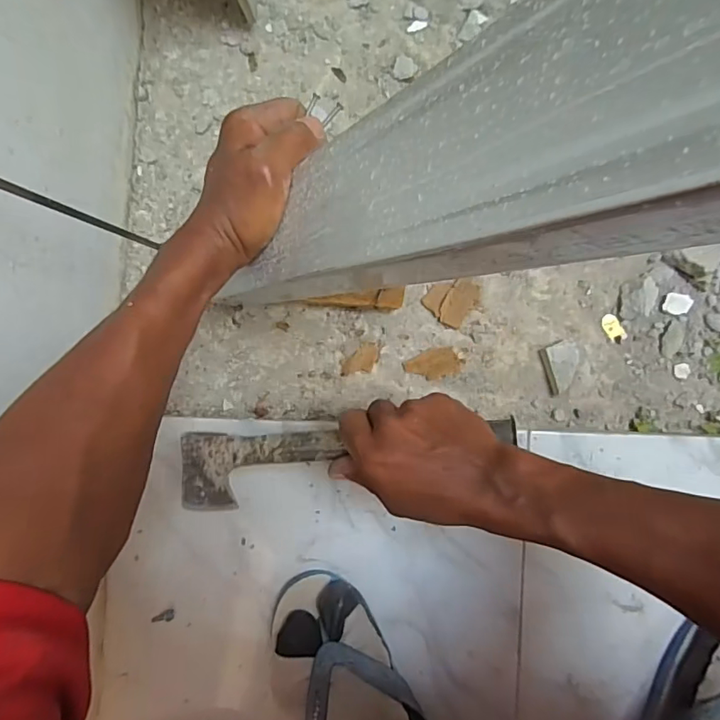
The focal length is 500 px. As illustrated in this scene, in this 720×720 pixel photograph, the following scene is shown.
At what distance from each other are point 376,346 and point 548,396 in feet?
0.568

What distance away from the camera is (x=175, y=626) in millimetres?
456

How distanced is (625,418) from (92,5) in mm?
569

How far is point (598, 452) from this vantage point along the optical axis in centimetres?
46.7

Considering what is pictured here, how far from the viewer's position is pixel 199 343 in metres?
0.465

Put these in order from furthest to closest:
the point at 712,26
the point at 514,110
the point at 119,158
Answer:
the point at 119,158
the point at 514,110
the point at 712,26

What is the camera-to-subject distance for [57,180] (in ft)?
1.132

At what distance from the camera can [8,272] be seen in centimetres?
30.3

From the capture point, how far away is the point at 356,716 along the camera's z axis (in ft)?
1.362

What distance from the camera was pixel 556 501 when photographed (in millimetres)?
288

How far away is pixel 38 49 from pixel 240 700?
53.6 centimetres

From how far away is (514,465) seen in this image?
1.015 feet

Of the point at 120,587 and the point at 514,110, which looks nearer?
the point at 514,110

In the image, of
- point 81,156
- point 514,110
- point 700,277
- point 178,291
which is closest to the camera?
point 514,110

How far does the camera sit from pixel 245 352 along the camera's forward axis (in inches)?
18.42

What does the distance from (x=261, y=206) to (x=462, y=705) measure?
471 mm

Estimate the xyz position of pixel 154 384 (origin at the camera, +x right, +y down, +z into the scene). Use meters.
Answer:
(-0.112, 0.013, 0.273)

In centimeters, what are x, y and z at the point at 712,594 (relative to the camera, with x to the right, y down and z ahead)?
(16.9, 11.3, 24.1)

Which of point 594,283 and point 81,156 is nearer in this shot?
point 81,156

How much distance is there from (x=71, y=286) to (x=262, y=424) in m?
0.189

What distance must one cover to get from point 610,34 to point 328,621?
0.443 meters

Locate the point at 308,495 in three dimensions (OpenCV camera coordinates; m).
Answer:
(-0.047, 0.124, 0.458)

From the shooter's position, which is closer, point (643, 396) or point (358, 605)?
point (358, 605)
